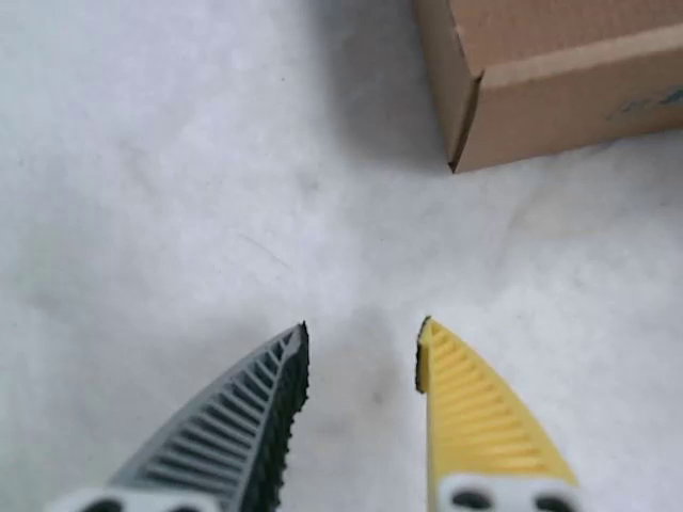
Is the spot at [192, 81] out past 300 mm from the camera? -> nope
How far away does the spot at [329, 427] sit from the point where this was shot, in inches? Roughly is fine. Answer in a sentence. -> Looking through the camera, the spot at [329, 427] is about 7 in away.
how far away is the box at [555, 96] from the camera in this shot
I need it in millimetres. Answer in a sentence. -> The box at [555, 96] lies at roughly 135 mm from the camera.
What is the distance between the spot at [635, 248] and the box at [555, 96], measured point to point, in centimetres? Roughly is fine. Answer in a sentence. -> The Euclidean distance from the spot at [635, 248] to the box at [555, 96] measures 8 cm.
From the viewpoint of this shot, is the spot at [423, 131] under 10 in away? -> yep
